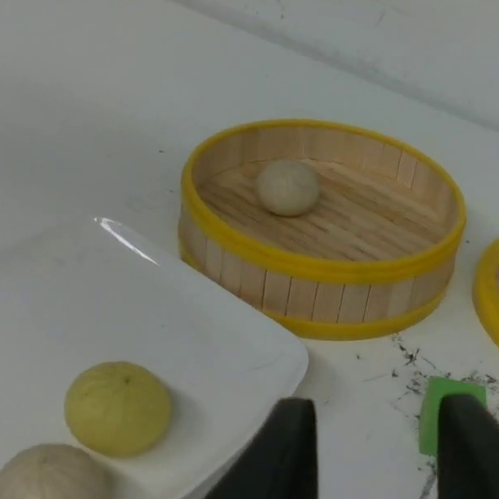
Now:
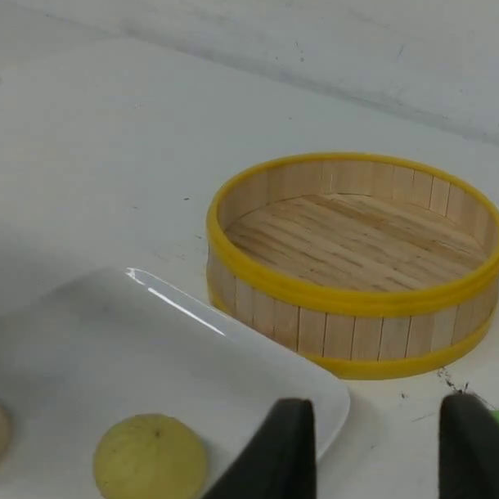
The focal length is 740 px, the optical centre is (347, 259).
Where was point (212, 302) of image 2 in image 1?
[182, 257]
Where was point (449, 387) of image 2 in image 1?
[401, 351]
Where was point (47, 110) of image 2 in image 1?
[22, 51]
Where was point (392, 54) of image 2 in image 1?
[371, 21]
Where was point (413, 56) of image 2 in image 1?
[392, 24]
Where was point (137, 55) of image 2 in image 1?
out of view
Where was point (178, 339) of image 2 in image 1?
[148, 291]
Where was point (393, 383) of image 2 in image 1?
[349, 345]
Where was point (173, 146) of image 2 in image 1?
[149, 97]
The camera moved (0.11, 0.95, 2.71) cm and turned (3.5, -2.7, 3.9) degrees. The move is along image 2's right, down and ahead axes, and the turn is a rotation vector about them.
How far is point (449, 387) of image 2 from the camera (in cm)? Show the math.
In image 1: (401, 351)
Lens distortion: small
Corrected for the turn = (401, 351) rotated by (-3.5, 2.7, -3.9) degrees = (445, 393)
Disparity in y = 393 - 387 = 6 px, too small to triangulate
Estimated depth: about 49.1 cm
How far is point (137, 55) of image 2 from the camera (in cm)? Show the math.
In image 1: out of view, so can't triangulate
Estimated depth: about 105.4 cm
